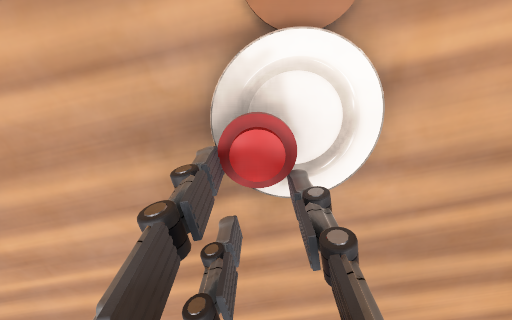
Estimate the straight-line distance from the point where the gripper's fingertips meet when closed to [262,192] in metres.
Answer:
0.04

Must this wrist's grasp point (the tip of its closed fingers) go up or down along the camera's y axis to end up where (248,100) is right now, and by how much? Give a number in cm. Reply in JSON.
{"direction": "up", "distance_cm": 7.0}

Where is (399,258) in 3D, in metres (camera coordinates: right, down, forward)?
(0.138, 0.095, 0.239)

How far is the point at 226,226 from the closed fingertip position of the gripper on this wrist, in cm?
3.1

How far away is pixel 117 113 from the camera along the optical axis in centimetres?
18.4

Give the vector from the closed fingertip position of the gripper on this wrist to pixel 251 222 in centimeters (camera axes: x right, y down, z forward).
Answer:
(-0.6, 2.8, 7.1)

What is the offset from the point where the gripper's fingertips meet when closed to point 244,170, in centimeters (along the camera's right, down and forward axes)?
(-0.9, -2.2, 0.0)

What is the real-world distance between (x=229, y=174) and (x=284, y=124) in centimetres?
4.8

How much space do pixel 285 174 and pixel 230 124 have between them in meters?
0.05

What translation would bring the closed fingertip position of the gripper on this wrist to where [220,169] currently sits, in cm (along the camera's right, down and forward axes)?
(-2.4, -2.2, 0.3)

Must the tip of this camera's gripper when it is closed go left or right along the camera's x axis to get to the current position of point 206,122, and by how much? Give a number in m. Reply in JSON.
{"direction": "left", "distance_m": 0.040}

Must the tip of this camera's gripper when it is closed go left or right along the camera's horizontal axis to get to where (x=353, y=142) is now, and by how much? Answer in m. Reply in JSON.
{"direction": "right", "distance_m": 0.068}

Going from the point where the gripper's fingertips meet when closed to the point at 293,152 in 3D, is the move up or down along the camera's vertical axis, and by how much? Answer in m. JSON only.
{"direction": "up", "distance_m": 0.033}

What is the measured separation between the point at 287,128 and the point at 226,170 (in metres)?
0.05

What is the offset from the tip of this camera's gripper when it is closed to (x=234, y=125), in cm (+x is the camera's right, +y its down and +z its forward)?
(-1.5, -4.9, -0.3)

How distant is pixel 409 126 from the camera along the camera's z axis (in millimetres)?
187

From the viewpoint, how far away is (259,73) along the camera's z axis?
161mm

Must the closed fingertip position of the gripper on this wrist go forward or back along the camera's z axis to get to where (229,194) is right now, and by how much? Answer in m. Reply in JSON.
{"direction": "forward", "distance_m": 0.059}

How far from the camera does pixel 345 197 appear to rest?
0.21 m

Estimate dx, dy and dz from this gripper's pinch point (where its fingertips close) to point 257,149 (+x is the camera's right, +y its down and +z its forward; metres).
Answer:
(-0.001, -0.034, -0.006)
